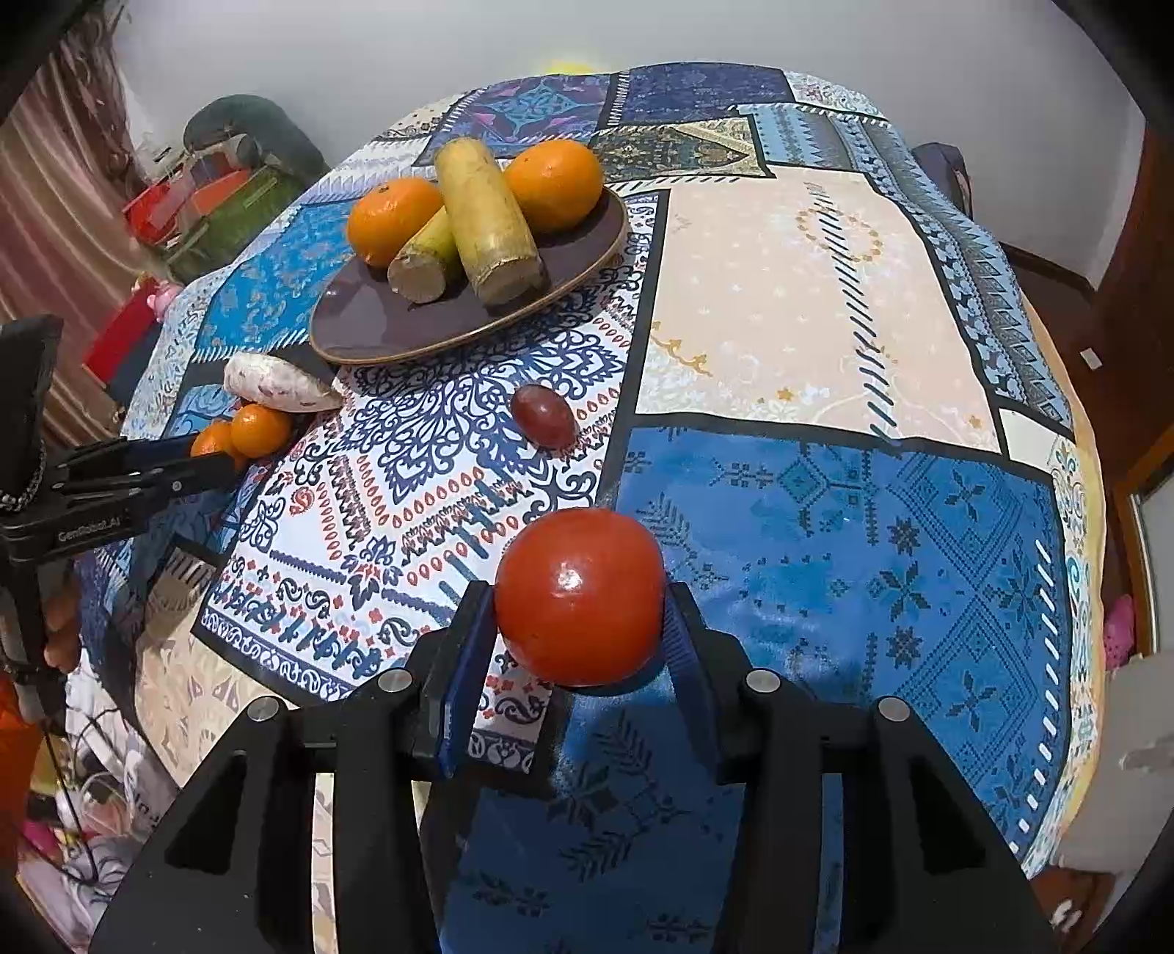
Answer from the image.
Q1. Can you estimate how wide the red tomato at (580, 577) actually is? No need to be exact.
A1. 42 mm

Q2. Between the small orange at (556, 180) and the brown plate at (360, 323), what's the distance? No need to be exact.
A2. 138 mm

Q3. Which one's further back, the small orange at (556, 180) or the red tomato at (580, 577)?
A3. the small orange

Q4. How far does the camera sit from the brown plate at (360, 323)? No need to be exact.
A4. 234 mm

